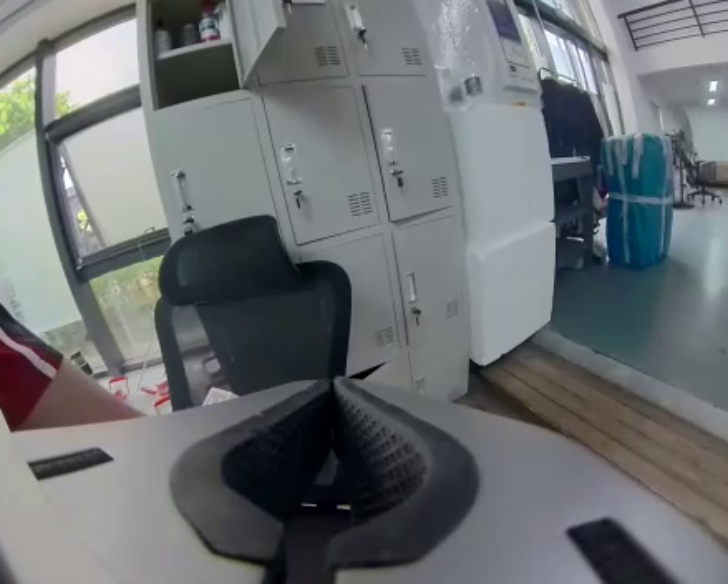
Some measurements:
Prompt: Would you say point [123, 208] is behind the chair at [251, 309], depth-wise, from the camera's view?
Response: Yes

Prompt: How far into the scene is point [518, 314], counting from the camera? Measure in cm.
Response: About 106.5 centimetres

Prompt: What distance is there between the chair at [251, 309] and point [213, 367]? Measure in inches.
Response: About 8.0 inches

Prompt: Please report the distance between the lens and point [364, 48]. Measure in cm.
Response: About 57.0 centimetres

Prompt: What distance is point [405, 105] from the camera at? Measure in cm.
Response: About 67.4 centimetres

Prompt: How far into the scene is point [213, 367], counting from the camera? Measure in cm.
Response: About 57.7 centimetres

